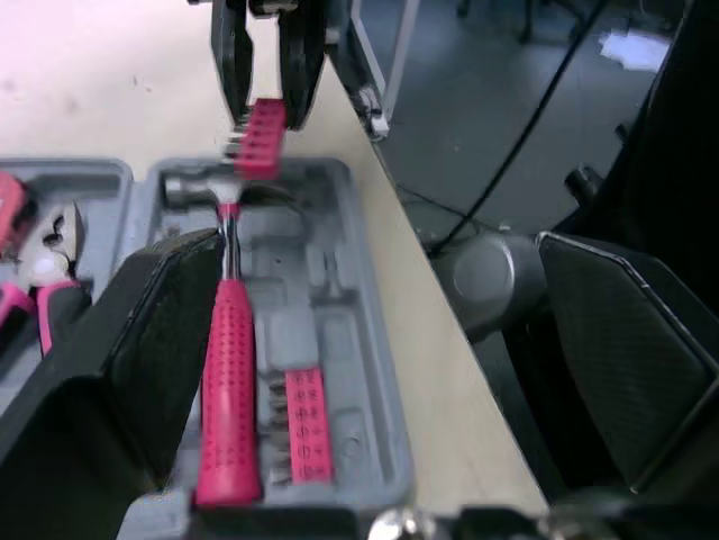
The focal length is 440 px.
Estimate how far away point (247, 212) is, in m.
0.262
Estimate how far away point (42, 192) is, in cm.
24.7
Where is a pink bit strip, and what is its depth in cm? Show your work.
Location: (305, 422)
Opposite edges: (305, 370), (312, 481)
Span in pixels = sqrt((312 - 305)^2 + (481 - 370)^2) = 111 px
True span ≈ 4.5 cm
Depth = focal length * true span / span in pixels = 440 * 4.5 / 111 = 17.8 cm
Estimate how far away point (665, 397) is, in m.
0.062
